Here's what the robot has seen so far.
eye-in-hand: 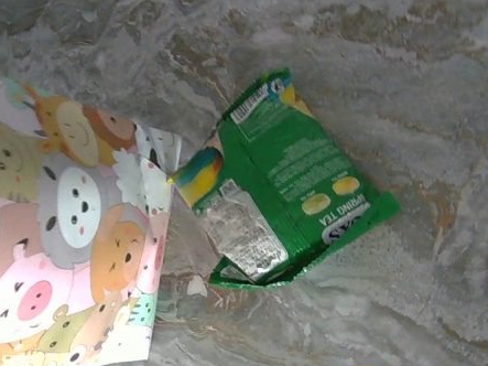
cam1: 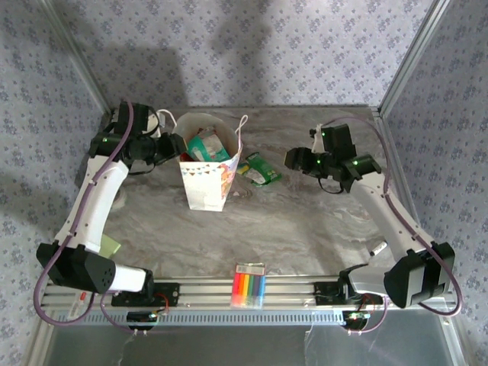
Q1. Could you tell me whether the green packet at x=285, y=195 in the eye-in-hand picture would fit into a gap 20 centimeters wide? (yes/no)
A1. yes

